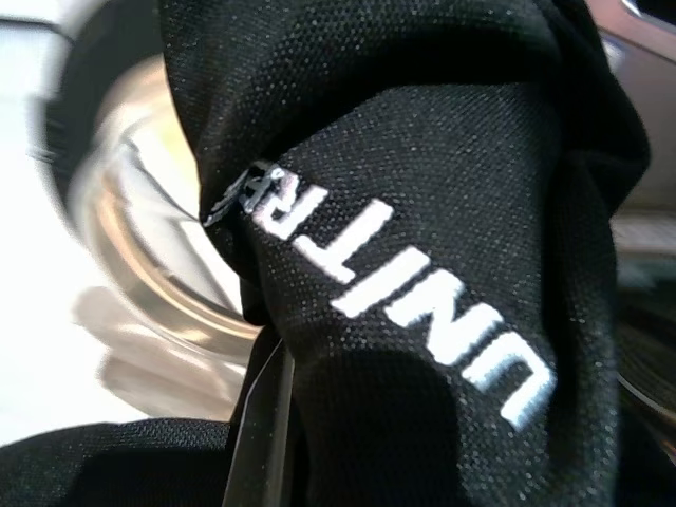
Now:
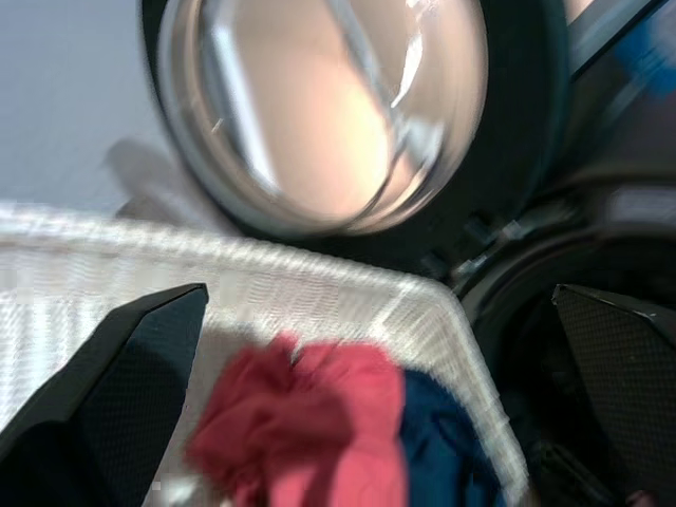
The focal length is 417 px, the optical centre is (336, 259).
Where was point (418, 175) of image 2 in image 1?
hidden
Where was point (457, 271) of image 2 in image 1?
hidden
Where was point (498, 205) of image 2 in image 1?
hidden
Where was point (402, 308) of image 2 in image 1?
hidden
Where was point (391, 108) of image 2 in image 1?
hidden
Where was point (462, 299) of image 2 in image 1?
hidden
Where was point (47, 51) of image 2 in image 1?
out of view
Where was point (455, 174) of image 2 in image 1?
hidden
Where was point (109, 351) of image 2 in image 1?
on the gripper
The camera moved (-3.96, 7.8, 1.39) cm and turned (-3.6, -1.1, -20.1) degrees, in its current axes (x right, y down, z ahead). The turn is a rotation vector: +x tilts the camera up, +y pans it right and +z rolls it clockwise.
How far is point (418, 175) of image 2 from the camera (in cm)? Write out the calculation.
In image 1: hidden, so can't triangulate
Depth ≈ 36.3 cm
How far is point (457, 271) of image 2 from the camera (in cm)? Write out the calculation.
In image 1: hidden, so can't triangulate
Depth ≈ 43.5 cm
